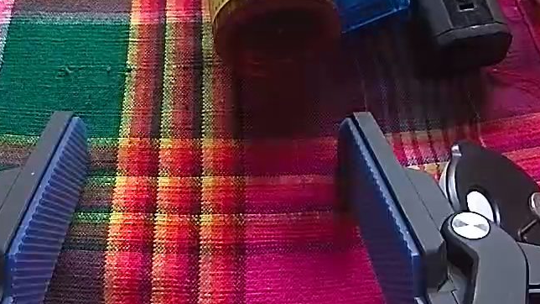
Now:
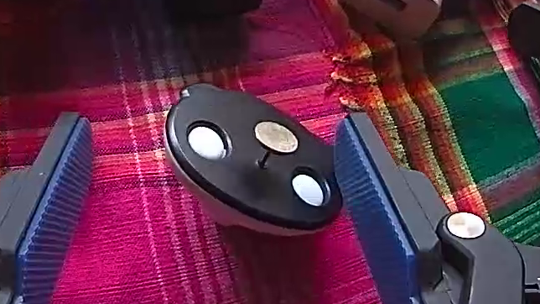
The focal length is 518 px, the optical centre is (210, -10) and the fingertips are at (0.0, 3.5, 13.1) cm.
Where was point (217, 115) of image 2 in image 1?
[487, 179]
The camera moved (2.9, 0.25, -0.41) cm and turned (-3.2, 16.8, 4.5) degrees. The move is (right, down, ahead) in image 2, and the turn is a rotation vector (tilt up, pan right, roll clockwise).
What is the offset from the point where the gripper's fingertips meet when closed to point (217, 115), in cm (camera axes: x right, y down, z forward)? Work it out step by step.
Match in image 1: (487, 179)
Lens distortion: too large to triangulate
Depth by eye ≈ 11.3 cm
Right of the camera = (x − centre x) × depth / focal length = (217 − 210) × 11.3 / 518 = 0.2 cm
Down from the camera = (y − centre y) × depth / focal length = (115 − (-10)) × 11.3 / 518 = 2.7 cm
Offset = (right, down, depth) − fingertips = (0.2, 2.7, 11.3) − (0.0, 3.5, 13.1) = (0.2, -0.8, -1.8) cm
Between the fingers? maybe
